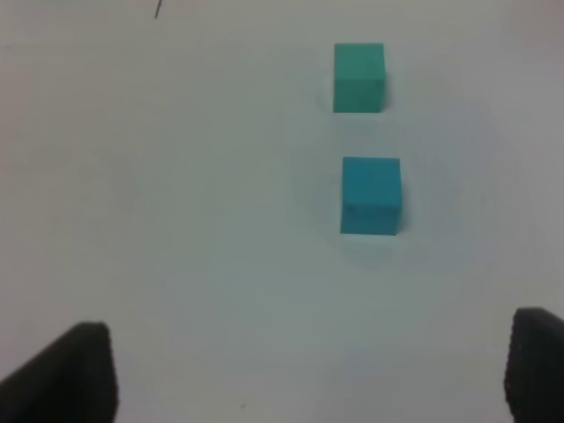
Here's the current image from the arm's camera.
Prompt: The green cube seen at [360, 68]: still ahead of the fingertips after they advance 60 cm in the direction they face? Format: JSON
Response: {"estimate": false}

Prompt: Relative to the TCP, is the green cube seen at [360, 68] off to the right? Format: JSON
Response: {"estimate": true}

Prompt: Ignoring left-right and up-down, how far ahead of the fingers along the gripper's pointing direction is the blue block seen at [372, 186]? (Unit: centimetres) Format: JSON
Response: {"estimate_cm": 25.5}

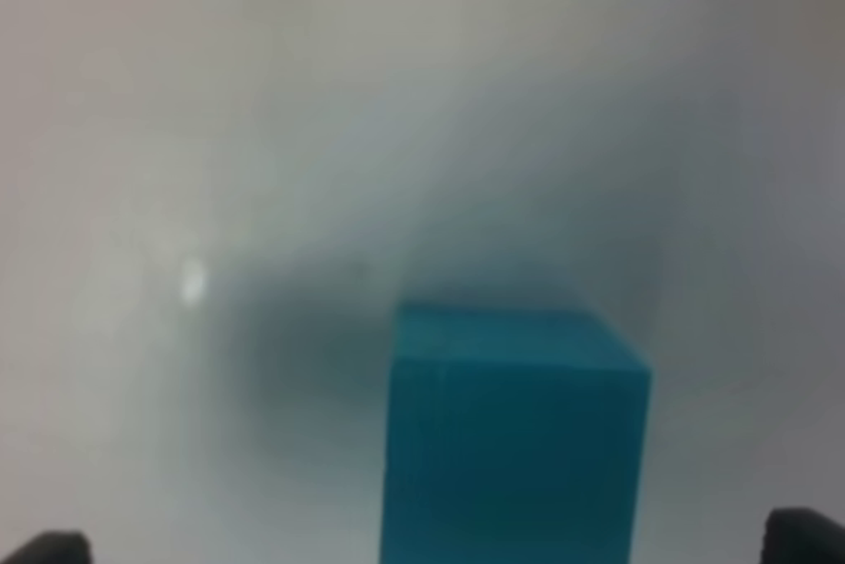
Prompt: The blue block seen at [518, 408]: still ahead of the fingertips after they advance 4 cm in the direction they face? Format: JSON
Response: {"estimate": false}

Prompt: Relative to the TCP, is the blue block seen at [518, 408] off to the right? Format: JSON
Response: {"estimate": true}

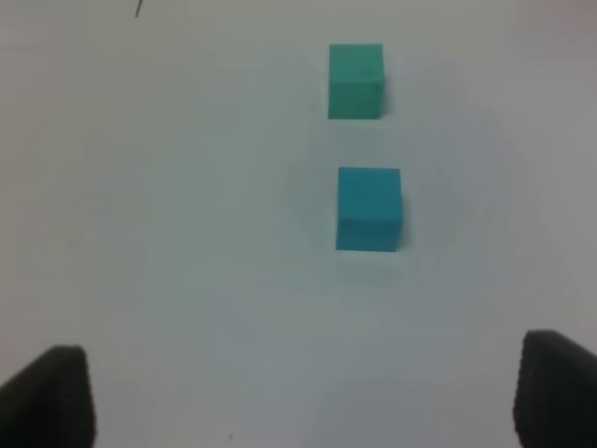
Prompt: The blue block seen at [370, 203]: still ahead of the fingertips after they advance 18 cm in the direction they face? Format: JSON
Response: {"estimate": true}

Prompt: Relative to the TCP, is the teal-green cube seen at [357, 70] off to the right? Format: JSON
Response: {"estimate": true}

